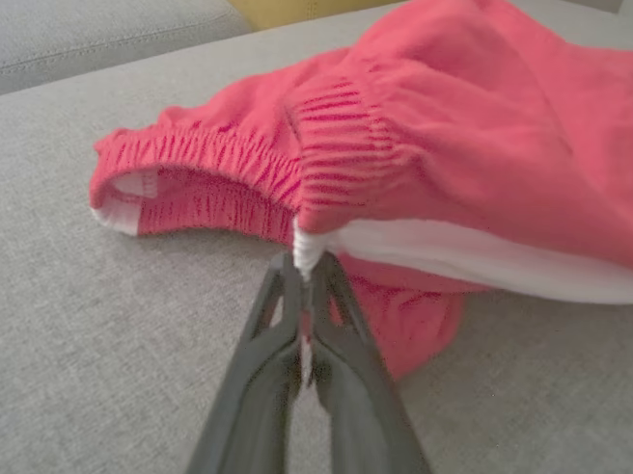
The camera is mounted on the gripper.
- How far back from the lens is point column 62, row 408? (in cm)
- Somewhere near 12.6 cm.
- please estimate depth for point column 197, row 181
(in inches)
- Close to 6.5 in.
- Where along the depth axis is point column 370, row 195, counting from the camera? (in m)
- The depth is 0.098 m.
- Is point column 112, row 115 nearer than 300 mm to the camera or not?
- yes
